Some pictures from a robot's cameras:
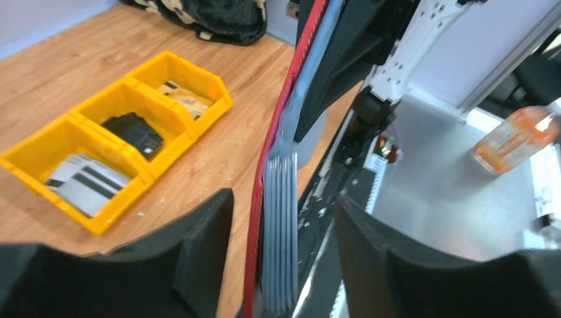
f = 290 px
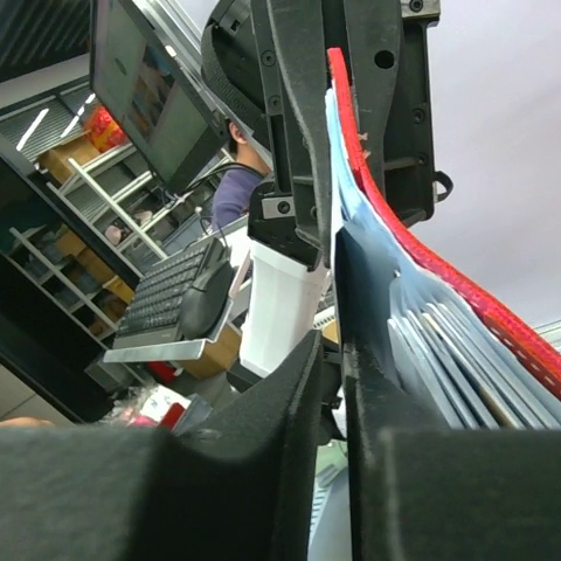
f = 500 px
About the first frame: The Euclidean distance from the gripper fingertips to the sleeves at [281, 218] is 2 cm.
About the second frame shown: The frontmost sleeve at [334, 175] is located 5 cm from the end effector's fingertips.
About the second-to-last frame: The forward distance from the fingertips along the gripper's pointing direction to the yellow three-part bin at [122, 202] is 15 cm.
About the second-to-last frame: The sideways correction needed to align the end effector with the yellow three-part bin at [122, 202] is 26 cm to the left.
